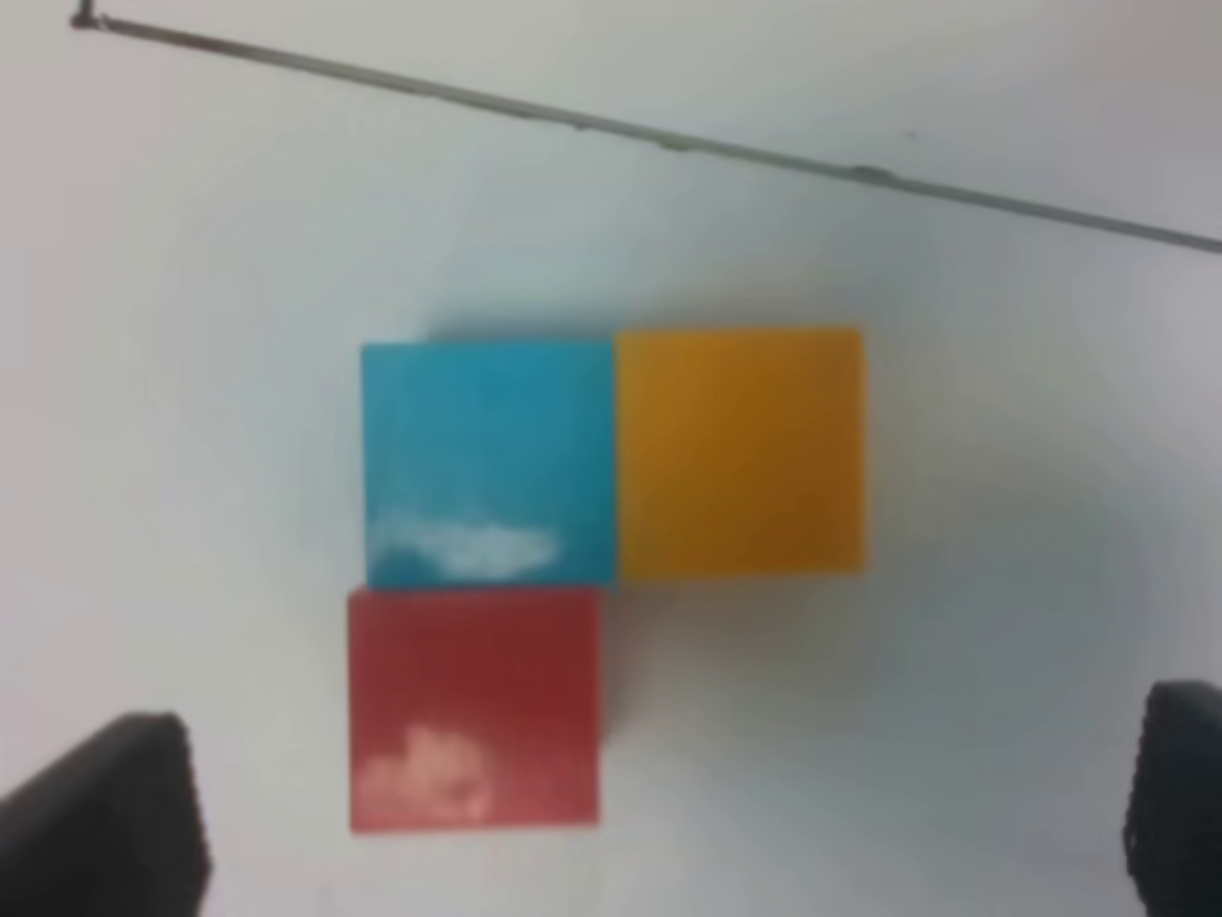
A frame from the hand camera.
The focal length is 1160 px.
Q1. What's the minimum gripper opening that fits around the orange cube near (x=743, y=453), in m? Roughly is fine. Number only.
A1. 0.04

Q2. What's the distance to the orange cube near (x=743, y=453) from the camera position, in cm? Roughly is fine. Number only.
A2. 18

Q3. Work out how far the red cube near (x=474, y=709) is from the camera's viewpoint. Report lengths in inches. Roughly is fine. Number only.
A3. 7

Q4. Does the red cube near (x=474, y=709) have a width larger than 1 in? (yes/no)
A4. yes

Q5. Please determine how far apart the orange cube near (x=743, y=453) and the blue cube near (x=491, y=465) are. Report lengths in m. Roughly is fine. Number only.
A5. 0.04

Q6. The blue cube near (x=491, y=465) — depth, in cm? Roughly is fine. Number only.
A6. 18

